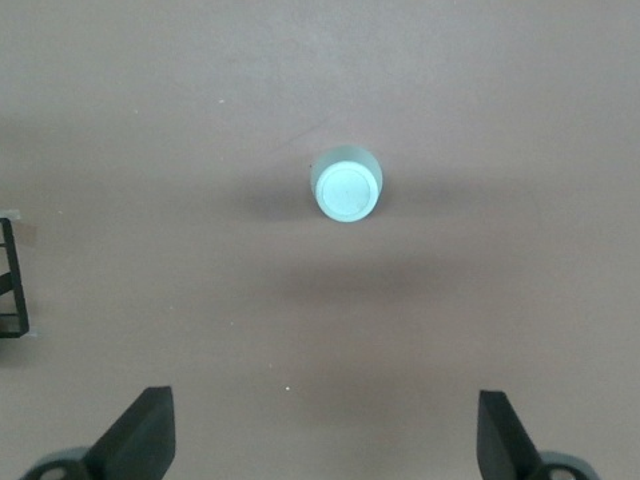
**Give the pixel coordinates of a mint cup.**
(x=345, y=186)

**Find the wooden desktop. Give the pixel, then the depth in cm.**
I don't see any wooden desktop in this image.

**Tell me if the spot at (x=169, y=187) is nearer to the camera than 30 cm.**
no

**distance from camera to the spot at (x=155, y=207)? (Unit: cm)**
56.1 cm

